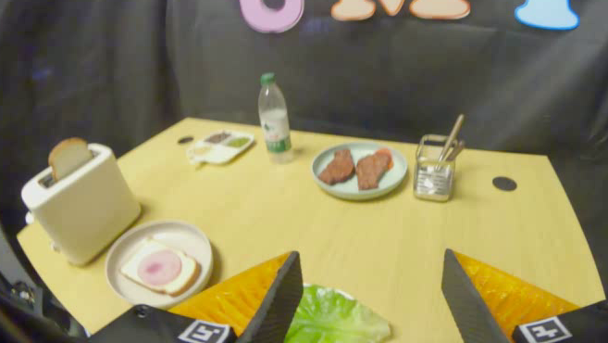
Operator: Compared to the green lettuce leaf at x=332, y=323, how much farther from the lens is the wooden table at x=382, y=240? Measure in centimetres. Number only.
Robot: 15.0
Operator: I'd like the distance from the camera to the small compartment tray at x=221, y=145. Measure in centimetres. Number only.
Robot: 84.1
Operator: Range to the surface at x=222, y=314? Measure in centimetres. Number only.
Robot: 9.9
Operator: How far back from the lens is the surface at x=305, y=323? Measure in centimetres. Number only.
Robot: 33.9
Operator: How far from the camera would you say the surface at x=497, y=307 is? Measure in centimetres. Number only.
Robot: 8.5
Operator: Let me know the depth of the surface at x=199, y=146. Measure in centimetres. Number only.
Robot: 84.6
